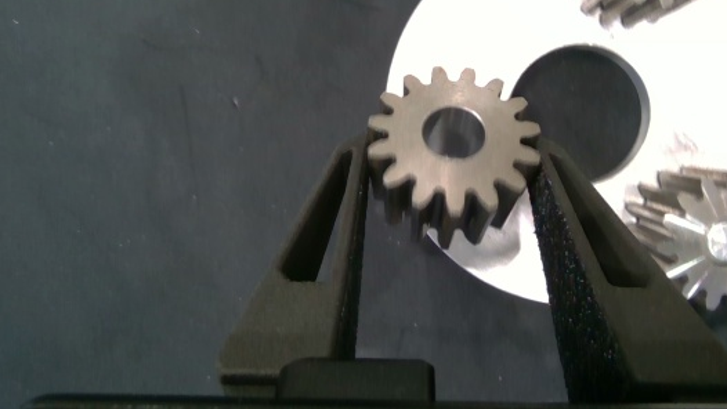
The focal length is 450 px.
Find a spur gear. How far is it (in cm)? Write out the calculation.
Location: (454, 160)
Endpoints: (376, 114), (520, 193)
Span in the image = sqrt((520 - 376)**2 + (193 - 114)**2) = 164 px
True span ~ 4.0 cm
Distance = focal length * true span / span in the image = 450 * 4.0 / 164 = 11.0 cm
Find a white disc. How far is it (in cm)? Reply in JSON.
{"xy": [496, 15], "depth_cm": 16.0}
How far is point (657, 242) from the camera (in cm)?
14.1
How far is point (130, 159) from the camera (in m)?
0.176
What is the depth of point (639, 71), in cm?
15.9
